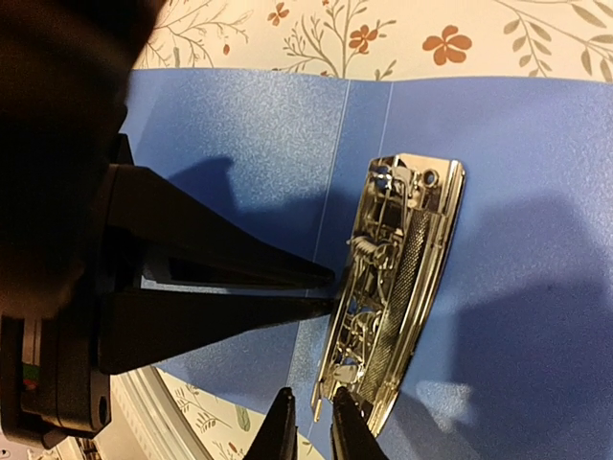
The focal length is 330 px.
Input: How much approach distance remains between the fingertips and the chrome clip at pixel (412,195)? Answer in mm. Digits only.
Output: 34
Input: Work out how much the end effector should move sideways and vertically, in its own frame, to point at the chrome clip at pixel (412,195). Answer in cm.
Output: 3.2 to the right; 5.4 up
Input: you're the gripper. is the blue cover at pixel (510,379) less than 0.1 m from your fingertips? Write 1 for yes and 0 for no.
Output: 1
